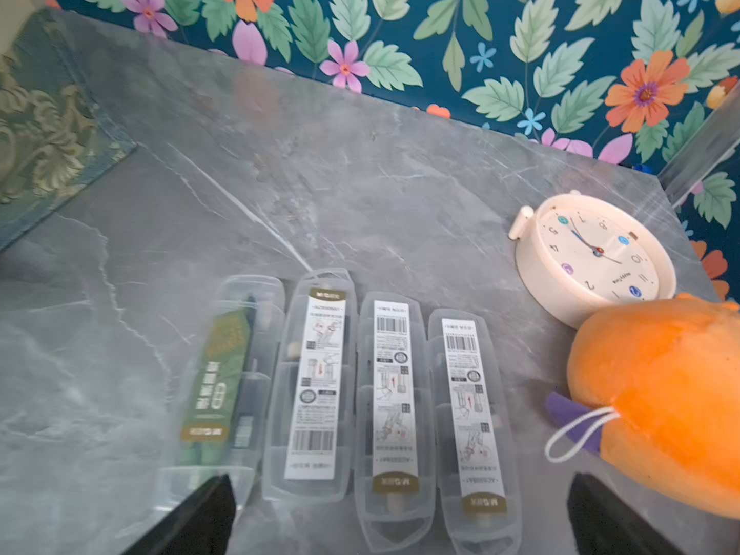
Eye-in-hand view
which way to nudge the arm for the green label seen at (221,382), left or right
left
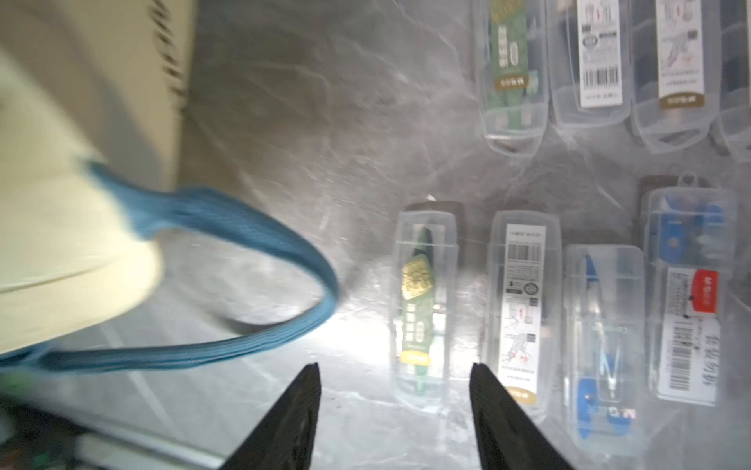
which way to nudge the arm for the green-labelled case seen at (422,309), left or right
right
